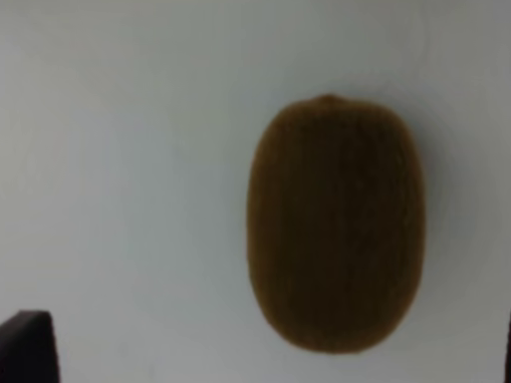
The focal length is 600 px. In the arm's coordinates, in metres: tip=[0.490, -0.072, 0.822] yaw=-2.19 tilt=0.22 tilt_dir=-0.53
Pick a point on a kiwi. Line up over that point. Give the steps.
Kiwi: pixel (336, 200)
Where the gripper would land: (280, 255)
Error right in the image ≈ 0.016 m
Error up in the image ≈ 0.016 m
Image right, in the arm's axes = (cos(yaw), sin(yaw)) = (cos(-2.19), sin(-2.19)) = (-0.580, -0.814)
Image up, in the arm's axes = (-sin(yaw), cos(yaw)) = (0.814, -0.580)
Move = error right · image right + error up · image up = 0.016 · (-0.580, -0.814) + 0.016 · (0.814, -0.580) = (0.004, -0.022) m
New position = tip + move = (0.490, -0.072) + (0.004, -0.022) = (0.494, -0.094) m
Distance to move = √(0.004² + (-0.022)²) = 0.022 m
Lined up before the move (within 0.02 m)? 0.022 ≥ 0.02, so no
